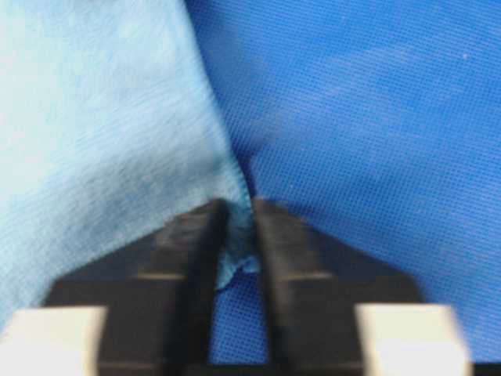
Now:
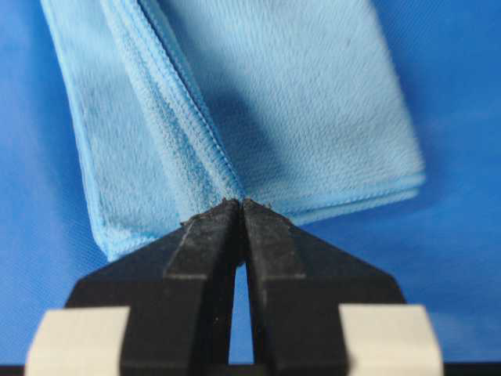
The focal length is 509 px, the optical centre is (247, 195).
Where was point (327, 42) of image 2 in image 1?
out of view
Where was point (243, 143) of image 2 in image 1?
out of view
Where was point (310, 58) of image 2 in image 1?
out of view
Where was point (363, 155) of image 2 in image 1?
out of view
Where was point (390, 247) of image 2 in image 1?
out of view
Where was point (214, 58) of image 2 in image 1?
out of view
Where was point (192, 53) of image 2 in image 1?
out of view
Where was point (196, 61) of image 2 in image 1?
out of view
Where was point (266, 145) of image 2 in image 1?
out of view
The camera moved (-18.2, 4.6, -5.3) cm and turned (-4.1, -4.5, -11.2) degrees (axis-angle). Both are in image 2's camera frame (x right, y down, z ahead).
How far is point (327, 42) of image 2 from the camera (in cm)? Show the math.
Same point in image 1: out of view, so can't triangulate
Depth by eye ≈ 19.9 cm
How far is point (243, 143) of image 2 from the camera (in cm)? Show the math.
Same point in image 1: out of view, so can't triangulate
Depth by eye ≈ 19.7 cm
